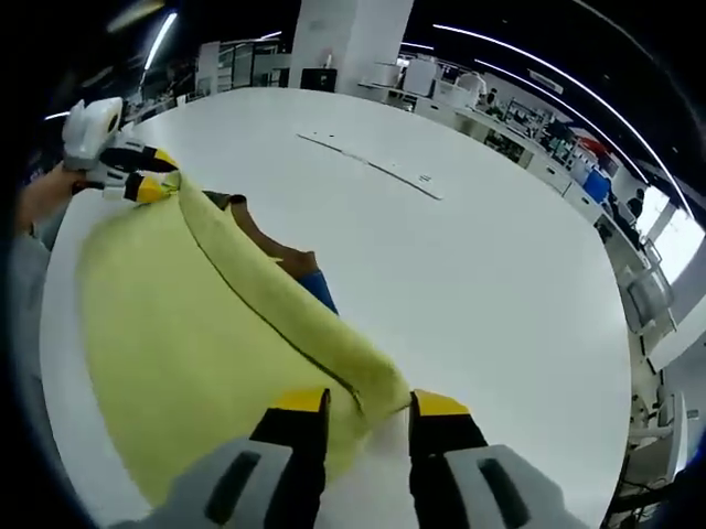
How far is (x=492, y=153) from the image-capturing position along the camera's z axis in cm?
58.8

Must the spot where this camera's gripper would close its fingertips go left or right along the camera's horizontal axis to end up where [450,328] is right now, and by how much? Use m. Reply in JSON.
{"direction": "right", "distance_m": 0.054}

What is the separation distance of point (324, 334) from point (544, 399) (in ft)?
0.63

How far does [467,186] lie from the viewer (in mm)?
340

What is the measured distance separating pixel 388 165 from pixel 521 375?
322mm

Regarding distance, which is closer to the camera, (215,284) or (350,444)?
(350,444)

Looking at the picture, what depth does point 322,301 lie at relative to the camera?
0.517 ft

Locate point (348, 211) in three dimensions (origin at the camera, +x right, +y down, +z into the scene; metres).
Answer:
(-0.018, -0.075, 0.233)

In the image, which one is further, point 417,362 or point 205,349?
point 417,362

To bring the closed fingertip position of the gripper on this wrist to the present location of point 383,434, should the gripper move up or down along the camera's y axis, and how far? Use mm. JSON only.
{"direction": "down", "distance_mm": 30}

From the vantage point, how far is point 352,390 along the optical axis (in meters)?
0.12

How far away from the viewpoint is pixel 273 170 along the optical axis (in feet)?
0.88

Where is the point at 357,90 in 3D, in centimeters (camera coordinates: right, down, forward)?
(-7.9, -214.4, 193.6)

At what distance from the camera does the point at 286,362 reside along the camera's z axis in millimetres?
126

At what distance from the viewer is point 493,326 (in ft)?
0.58

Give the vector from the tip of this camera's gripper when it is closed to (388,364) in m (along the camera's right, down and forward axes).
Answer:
(0.002, -0.011, -0.007)

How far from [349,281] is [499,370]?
13.8cm

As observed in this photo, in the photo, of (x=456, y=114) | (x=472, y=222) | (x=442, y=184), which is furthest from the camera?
(x=456, y=114)

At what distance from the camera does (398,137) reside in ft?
1.46

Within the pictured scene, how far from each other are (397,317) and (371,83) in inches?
104.20

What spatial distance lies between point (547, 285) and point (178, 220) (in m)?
0.43

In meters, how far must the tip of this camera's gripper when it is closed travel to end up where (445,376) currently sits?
0.05

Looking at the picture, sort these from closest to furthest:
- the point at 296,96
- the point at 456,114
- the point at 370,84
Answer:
the point at 296,96 → the point at 456,114 → the point at 370,84

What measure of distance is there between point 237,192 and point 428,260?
22.5 cm

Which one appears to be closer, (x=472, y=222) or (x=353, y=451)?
(x=353, y=451)

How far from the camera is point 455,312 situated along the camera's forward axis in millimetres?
178

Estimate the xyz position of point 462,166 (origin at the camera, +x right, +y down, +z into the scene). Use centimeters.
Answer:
(20.0, -23.9, 40.4)
